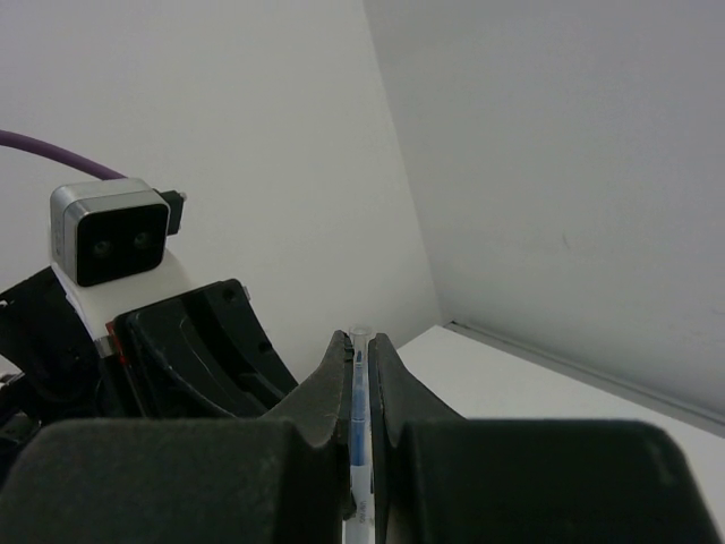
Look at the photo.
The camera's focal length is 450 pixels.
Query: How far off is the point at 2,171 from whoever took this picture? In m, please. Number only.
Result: 0.619
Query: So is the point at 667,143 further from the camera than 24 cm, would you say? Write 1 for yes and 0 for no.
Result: 1
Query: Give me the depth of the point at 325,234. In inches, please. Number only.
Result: 35.2
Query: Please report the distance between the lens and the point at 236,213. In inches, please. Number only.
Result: 31.3
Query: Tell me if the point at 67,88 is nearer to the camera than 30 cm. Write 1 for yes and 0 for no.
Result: 0
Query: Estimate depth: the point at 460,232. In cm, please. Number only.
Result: 91.1
